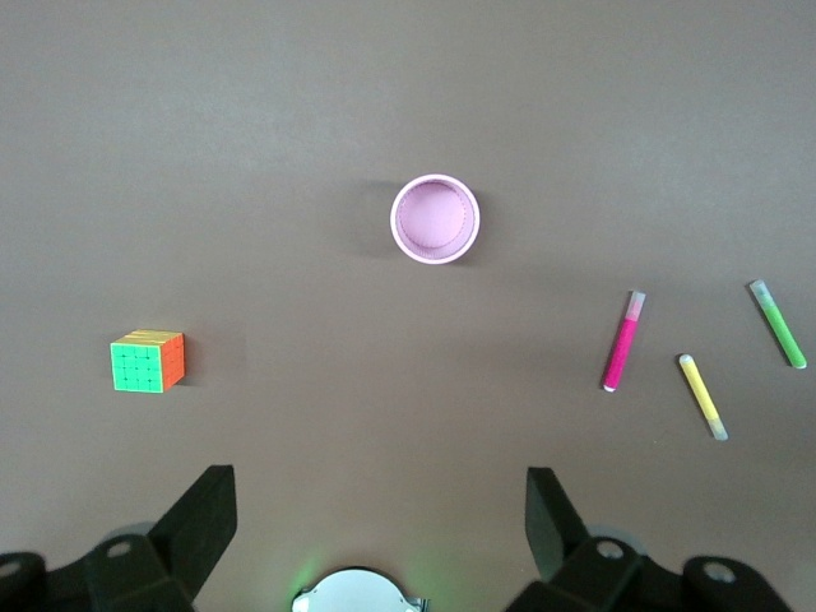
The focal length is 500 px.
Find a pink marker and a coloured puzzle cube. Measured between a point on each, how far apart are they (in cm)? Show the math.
Pink marker: pixel (635, 305), depth ≈ 61.2 cm
Coloured puzzle cube: pixel (145, 357), depth ≈ 57.7 cm
Offset in the image plane ≈ 59.4 cm
Depth offset = 61.2 - 57.7 = 3.5 cm
Total distance = sqrt(offset in the image plane^2 + depth offset^2) = sqrt(59.4^2 + 3.5^2) = 59.5 cm
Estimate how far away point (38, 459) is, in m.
0.67
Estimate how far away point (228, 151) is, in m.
0.58
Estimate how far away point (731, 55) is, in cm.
54.6
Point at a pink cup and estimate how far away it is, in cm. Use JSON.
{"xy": [435, 211], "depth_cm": 58.7}
